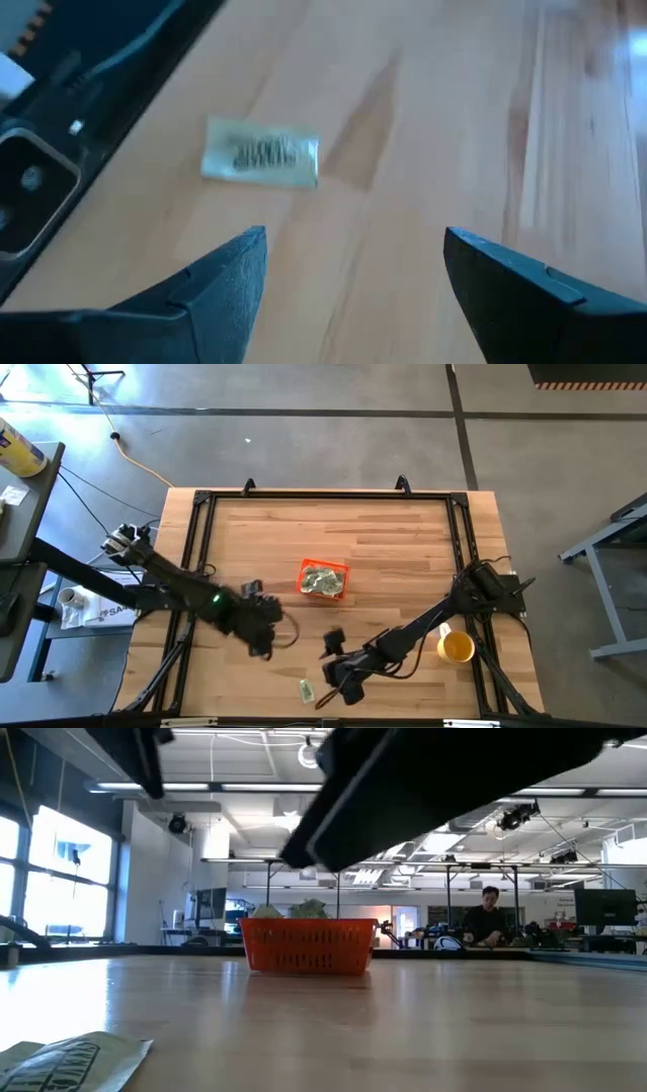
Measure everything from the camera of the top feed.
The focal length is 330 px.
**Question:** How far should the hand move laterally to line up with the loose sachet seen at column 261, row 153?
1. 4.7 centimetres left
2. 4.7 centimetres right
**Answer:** 1.

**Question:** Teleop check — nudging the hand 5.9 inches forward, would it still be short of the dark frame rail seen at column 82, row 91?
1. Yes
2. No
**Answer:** 2.

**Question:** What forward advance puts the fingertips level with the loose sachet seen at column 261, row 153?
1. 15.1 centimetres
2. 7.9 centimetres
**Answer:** 2.

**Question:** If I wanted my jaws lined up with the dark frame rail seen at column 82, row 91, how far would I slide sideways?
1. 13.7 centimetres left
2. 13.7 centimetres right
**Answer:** 1.

